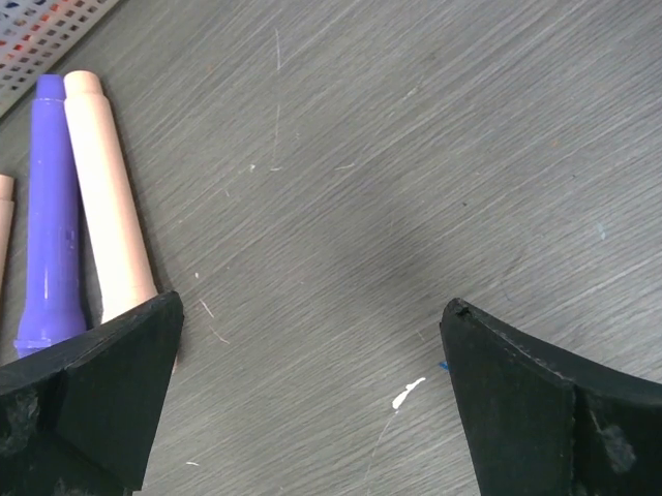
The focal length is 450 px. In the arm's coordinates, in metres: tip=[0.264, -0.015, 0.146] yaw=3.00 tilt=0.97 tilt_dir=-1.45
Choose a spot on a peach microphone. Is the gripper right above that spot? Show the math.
Peach microphone: at (106, 191)
Going straight down, the gripper lands at: (388, 292)
Offset right in the image ~ -0.197 m
Offset up in the image ~ 0.070 m
Image right, in the arm's axes = (cos(yaw), sin(yaw)) = (cos(3.00), sin(3.00)) = (-0.990, 0.141)
Image up, in the arm's axes = (-sin(yaw), cos(yaw)) = (-0.141, -0.990)
Move = offset right * image right + offset up * image up = -0.197 * (-0.990, 0.141) + 0.070 * (-0.141, -0.990) = (0.185, -0.097) m
Goal = tip + move = (0.264, -0.015) + (0.185, -0.097) = (0.449, -0.112) m
Length of the move = sqrt(0.185**2 + (-0.097)**2) = 0.209 m
Lined up (within 0.02 m)? 0.209 >= 0.02, so no
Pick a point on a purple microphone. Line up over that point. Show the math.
Purple microphone: at (54, 322)
Going straight down, the gripper lands at: (388, 292)
Offset right in the image ~ -0.233 m
Offset up in the image ~ -0.024 m
Image right, in the arm's axes = (cos(yaw), sin(yaw)) = (cos(3.00), sin(3.00)) = (-0.990, 0.141)
Image up, in the arm's axes = (-sin(yaw), cos(yaw)) = (-0.141, -0.990)
Move = offset right * image right + offset up * image up = -0.233 * (-0.990, 0.141) + (-0.024) * (-0.141, -0.990) = (0.234, -0.009) m
Goal = tip + move = (0.264, -0.015) + (0.234, -0.009) = (0.498, -0.024) m
Length of the move = sqrt(0.234**2 + (-0.009)**2) = 0.234 m
Already lined up (within 0.02 m)? 0.234 >= 0.02, so no
